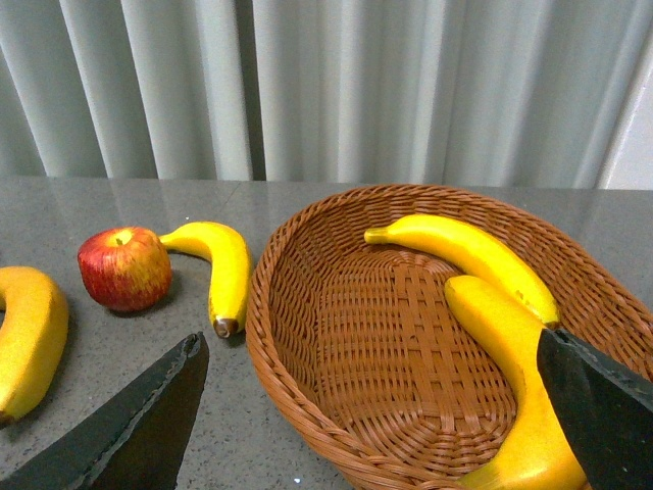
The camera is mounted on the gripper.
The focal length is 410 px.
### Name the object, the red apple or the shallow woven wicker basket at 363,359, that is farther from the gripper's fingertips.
the red apple

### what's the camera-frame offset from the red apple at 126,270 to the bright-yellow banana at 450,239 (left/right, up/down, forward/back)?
right 0.28 meters, up 0.03 meters, forward 0.06 meters

